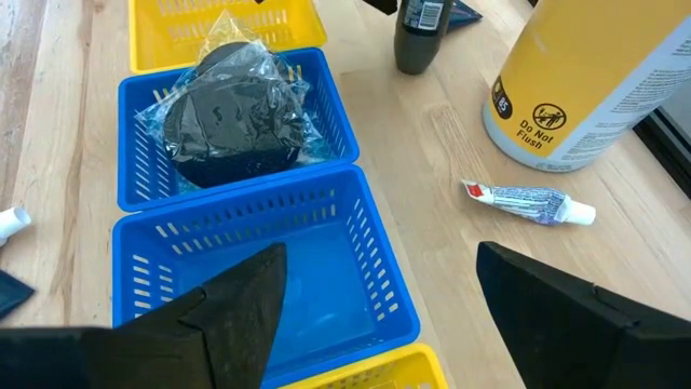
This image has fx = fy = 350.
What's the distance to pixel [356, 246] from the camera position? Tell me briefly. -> Looking through the camera, pixel [356, 246] is about 10 in away.
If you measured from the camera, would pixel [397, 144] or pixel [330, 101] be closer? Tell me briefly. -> Of pixel [397, 144] and pixel [330, 101], the camera is closer to pixel [330, 101].
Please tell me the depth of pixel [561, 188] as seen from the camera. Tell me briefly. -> From where the picture was taken, pixel [561, 188] is about 12 in away.
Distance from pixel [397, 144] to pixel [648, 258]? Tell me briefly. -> The direct distance between pixel [648, 258] and pixel [397, 144] works out to 8 in.
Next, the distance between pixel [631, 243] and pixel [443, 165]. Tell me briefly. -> In the real scene, pixel [631, 243] and pixel [443, 165] are separated by 6 in, point to point.
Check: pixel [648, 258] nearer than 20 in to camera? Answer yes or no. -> yes
